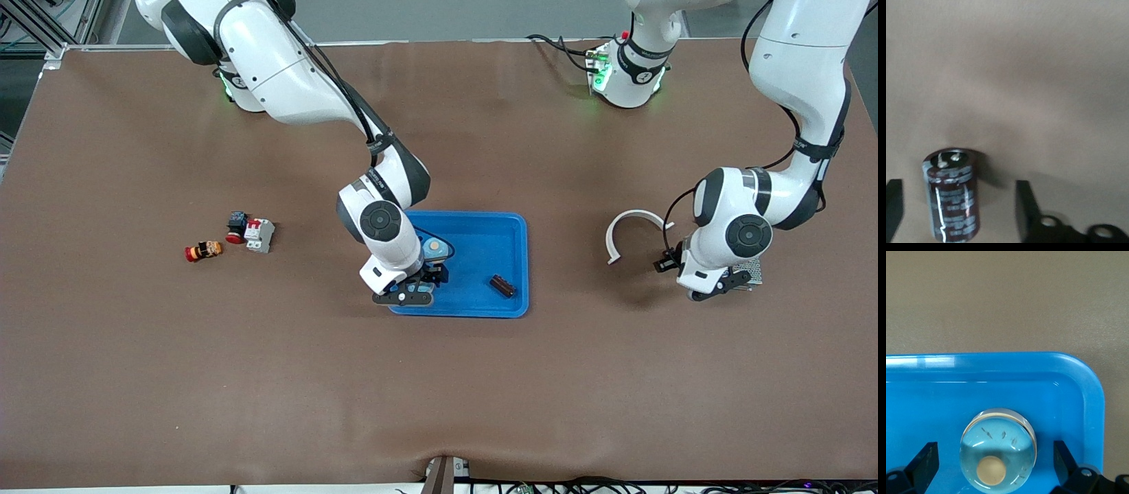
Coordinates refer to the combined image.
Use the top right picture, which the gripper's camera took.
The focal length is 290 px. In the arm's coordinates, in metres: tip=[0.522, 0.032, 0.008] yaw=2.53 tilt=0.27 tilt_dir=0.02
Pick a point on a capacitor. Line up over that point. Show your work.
Capacitor: pixel (953, 195)
Going straight down, the gripper lands at: (958, 203)
Error right in the picture ≈ 0.001 m
Error up in the picture ≈ 0.014 m
Picture right, in the arm's axes = (cos(yaw), sin(yaw)) = (cos(2.53), sin(2.53)) = (-0.819, 0.574)
Picture up, in the arm's axes = (-sin(yaw), cos(yaw)) = (-0.574, -0.819)
Move = error right × picture right + error up × picture up = 0.001 × (-0.819, 0.574) + 0.014 × (-0.574, -0.819) = (-0.009, -0.011) m
Target = tip + move = (0.522, 0.032) + (-0.009, -0.011) = (0.513, 0.021) m
Distance to move = √((-0.009)² + (-0.011)²) = 0.014 m
Lined up before moving (within 0.02 m)? 0.014 < 0.02, so yes
